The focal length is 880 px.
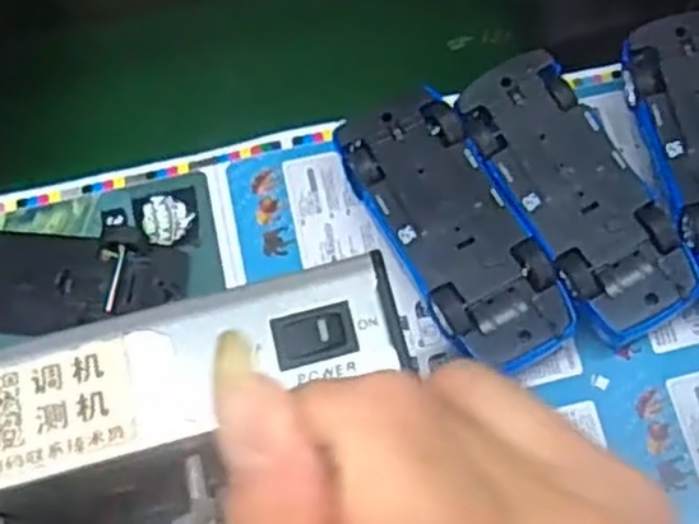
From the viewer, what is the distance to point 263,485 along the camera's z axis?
152 mm

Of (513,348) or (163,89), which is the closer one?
(513,348)

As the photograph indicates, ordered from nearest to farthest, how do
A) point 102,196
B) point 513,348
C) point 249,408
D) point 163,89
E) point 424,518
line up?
point 424,518 < point 249,408 < point 513,348 < point 102,196 < point 163,89

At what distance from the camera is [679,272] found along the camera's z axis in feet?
1.121

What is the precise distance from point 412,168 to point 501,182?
0.125 feet

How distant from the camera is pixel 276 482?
150mm

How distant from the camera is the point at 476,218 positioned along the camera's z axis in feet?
1.187

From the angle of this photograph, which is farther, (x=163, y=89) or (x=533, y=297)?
(x=163, y=89)

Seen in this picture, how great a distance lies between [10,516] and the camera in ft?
0.834

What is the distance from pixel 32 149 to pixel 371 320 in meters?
0.289

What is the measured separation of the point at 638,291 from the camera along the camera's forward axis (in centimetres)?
34.4

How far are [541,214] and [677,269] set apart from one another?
0.060 metres

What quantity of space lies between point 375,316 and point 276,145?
213 mm

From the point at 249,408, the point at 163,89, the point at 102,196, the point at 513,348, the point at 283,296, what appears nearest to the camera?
the point at 249,408

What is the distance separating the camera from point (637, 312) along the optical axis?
1.119 feet

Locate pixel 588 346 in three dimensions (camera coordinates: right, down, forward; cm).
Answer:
(10.5, 3.7, 37.3)

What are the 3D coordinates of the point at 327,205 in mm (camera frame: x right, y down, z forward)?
(-9, -26, 415)

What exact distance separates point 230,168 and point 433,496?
312 mm

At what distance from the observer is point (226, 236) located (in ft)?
1.356

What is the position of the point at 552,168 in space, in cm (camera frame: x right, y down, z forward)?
(8.7, -3.9, 36.5)

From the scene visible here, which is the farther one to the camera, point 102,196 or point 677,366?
point 102,196

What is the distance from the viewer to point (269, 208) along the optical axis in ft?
1.371

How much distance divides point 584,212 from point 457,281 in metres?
0.061
